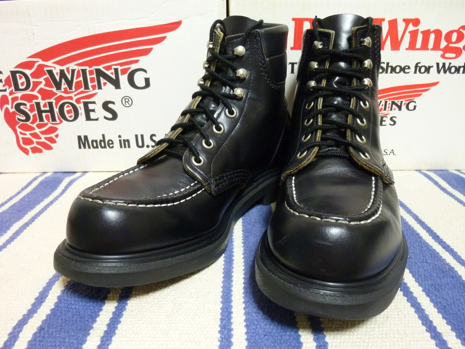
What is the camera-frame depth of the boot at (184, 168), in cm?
32.0
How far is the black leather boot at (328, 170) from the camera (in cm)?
31.1
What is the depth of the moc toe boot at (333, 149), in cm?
31.1
